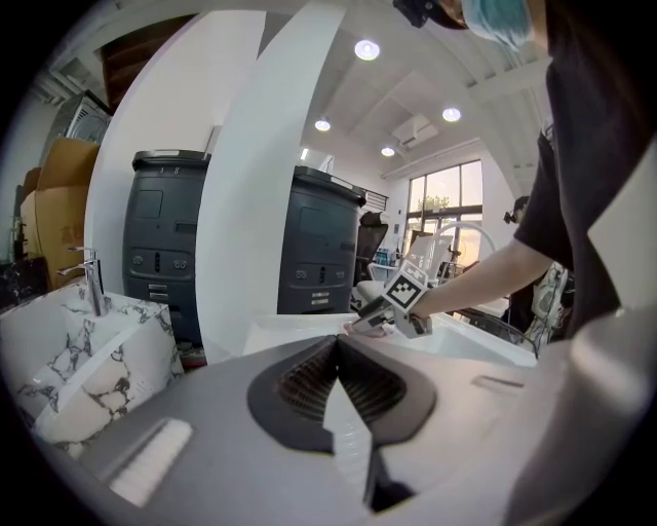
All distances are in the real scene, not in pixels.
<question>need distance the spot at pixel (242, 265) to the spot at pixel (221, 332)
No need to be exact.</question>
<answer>Around 197 millimetres.</answer>
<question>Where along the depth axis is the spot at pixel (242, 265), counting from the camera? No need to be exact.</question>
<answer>342 millimetres or so.</answer>
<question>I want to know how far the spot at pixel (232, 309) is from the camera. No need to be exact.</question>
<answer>The spot at pixel (232, 309) sits about 346 millimetres away.</answer>
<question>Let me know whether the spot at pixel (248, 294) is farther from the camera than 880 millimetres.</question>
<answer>no</answer>
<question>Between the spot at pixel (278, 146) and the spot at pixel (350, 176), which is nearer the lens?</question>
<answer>Pretty sure it's the spot at pixel (278, 146).</answer>
